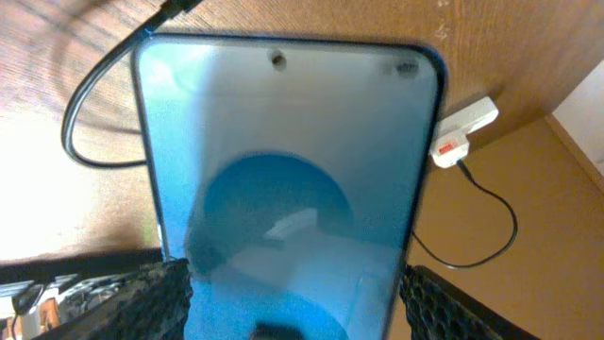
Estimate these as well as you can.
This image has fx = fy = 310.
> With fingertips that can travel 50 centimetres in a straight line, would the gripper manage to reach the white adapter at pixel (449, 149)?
yes
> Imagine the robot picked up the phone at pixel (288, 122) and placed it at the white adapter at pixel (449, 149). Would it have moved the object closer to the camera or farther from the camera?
farther
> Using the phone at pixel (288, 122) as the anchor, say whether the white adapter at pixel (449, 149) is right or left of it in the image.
right
